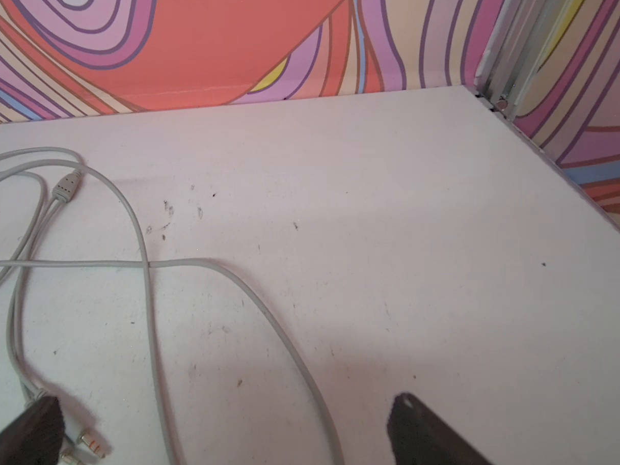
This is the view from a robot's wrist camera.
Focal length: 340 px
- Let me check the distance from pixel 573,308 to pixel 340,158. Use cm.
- Around 17.3 centimeters.
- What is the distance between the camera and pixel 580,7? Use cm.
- Roughly 37.0 centimeters from the viewpoint.
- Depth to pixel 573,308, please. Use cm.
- Roughly 23.3 centimeters.
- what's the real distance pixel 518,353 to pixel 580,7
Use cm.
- Somewhere around 32.3 centimeters.
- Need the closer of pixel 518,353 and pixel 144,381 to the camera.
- Pixel 144,381, by the look of it.
